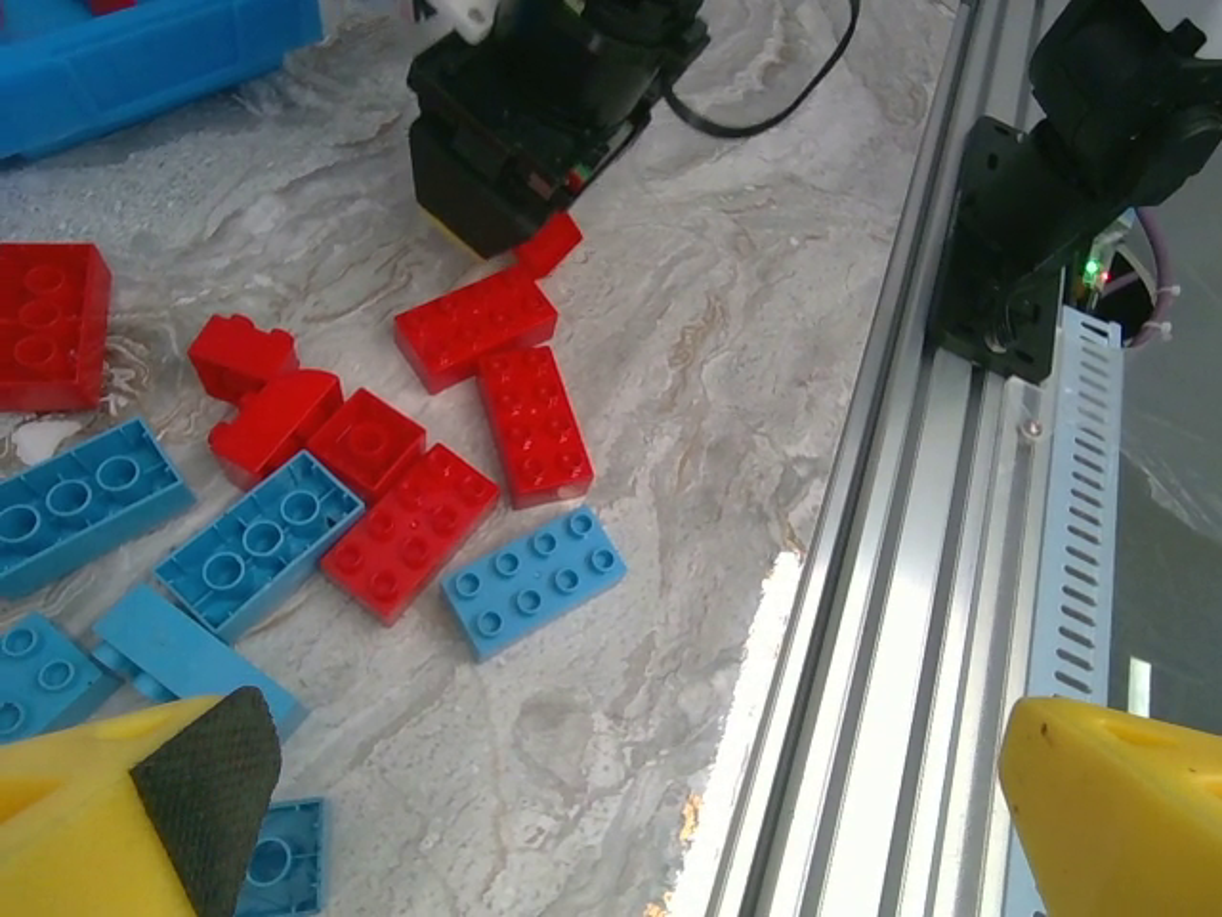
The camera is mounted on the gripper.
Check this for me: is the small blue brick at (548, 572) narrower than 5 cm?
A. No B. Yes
B
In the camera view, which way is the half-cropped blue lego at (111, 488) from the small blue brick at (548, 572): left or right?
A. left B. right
A
